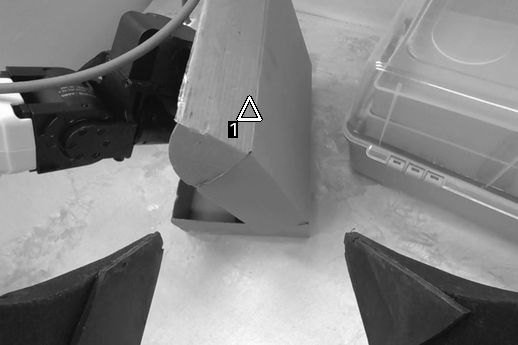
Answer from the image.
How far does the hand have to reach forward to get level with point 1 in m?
Still 0.118 m.

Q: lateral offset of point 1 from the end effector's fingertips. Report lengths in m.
About 0.004 m to the left.

